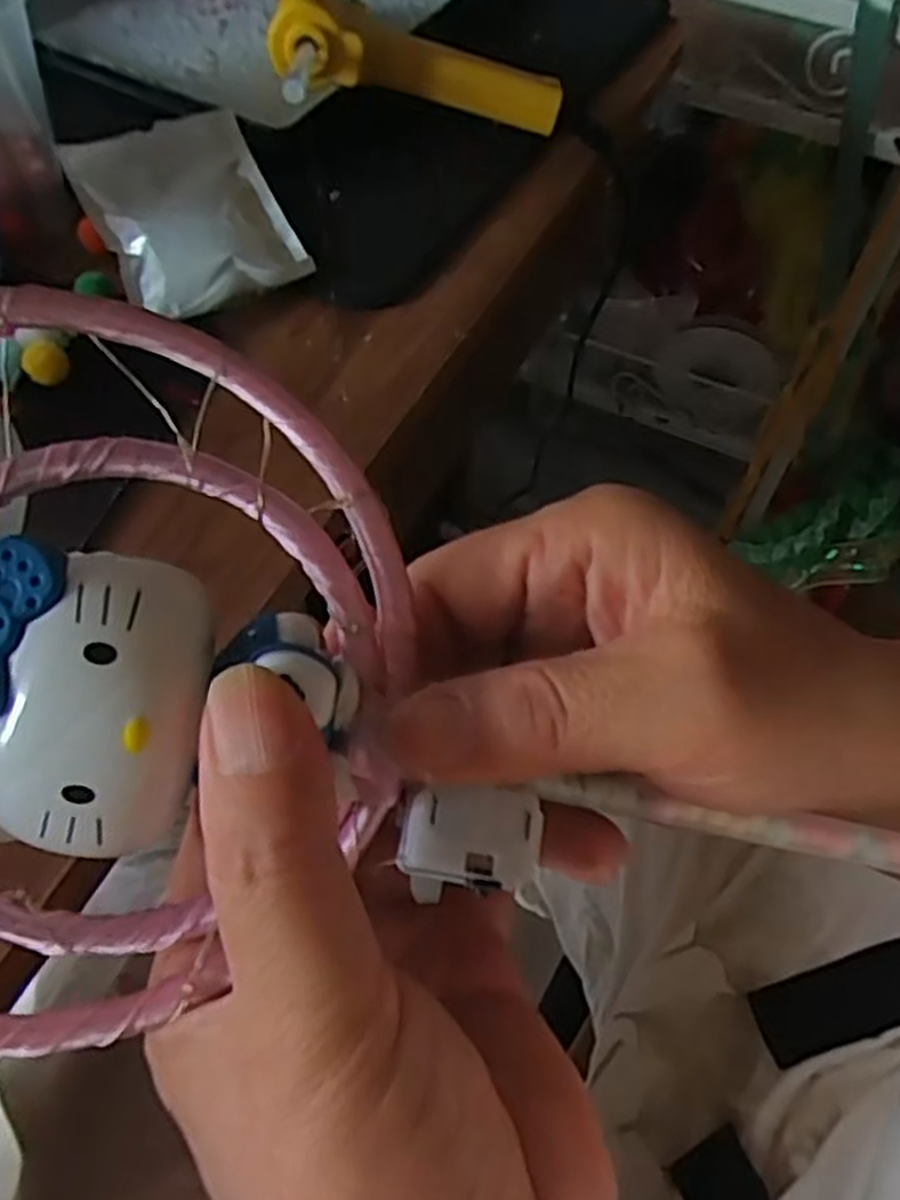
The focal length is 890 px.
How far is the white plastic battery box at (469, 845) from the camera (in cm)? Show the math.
Endpoints: (397, 847), (541, 847)
Physical size ≈ 2.7 cm
Size in pixels = 541 - 397 = 144 px
Depth = focal length · physical size / size in pixels = 890 · 2.7 / 144 = 16.7 cm
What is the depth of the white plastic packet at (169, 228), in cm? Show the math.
Endpoints: (57, 148), (314, 269)
Physical size ≈ 11.4 cm
Size in pixels = √((314 - 57)² + (269 - 148)²) = 284 px
Depth = focal length · physical size / size in pixels = 890 · 11.4 / 284 = 35.7 cm
